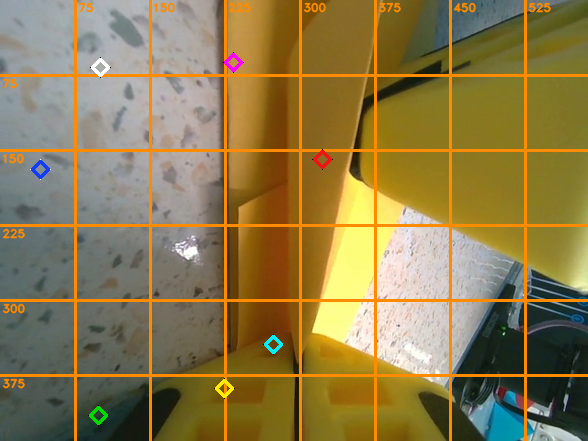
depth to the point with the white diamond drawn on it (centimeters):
4.8
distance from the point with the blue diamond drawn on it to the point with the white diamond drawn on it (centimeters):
1.6
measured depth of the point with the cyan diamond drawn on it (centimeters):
8.1
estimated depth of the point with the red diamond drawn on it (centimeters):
6.8
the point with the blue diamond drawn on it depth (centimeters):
4.6
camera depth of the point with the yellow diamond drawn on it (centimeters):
7.0
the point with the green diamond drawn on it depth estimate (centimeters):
6.0
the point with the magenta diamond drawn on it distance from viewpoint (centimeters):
6.3
